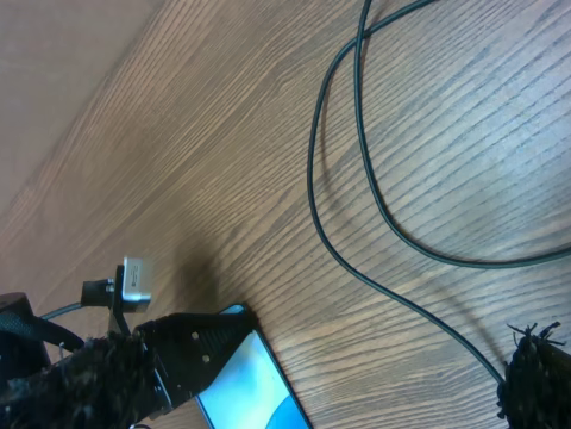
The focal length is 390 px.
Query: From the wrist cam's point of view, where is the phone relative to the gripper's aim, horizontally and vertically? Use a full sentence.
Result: The lateral and vertical move bringing the gripper in line with the phone is 0.079 m left and 0.253 m down.
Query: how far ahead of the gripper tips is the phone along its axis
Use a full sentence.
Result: The forward distance from the fingertips along the gripper's axis to the phone is 0.194 m.
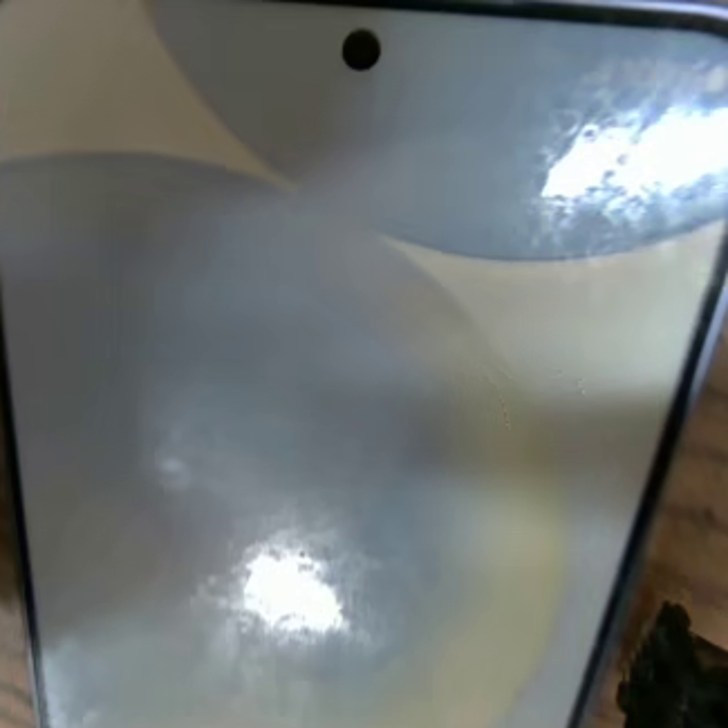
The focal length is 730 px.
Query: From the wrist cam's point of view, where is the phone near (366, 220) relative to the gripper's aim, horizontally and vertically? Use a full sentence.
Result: The lateral and vertical move bringing the gripper in line with the phone is 0.008 m right and 0.057 m up.
